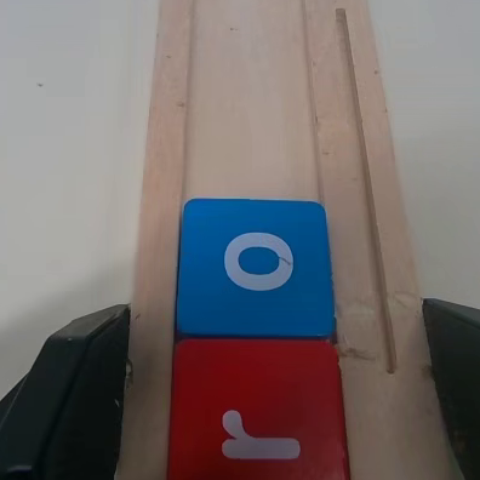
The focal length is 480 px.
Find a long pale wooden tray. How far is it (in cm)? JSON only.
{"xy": [268, 101], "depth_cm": 12.9}
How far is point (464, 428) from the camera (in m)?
0.083
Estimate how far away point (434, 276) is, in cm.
11.1
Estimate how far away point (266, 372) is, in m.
0.091
